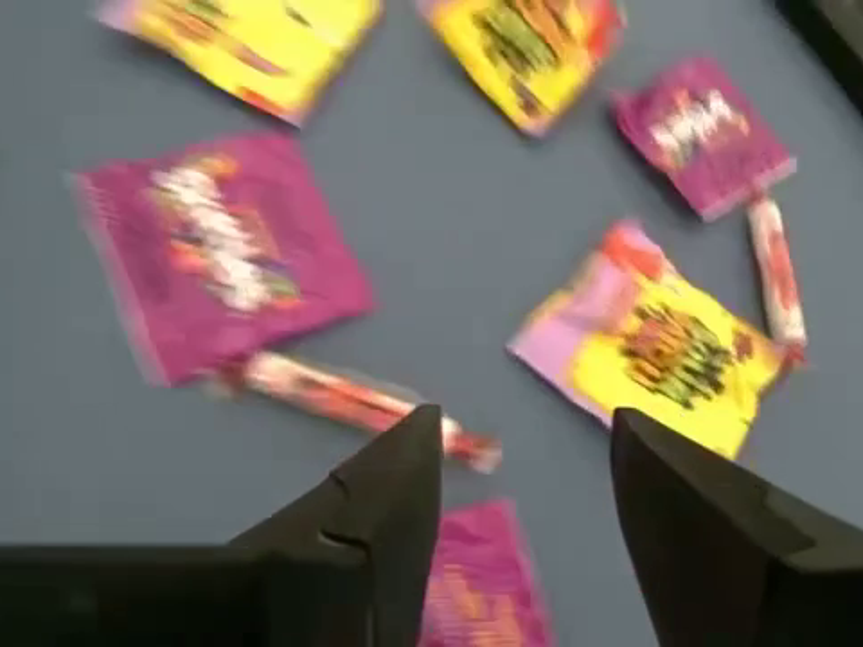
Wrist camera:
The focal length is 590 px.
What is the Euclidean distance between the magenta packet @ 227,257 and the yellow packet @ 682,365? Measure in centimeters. 16cm
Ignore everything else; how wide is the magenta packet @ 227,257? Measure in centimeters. 7cm
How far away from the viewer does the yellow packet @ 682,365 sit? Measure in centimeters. 21cm
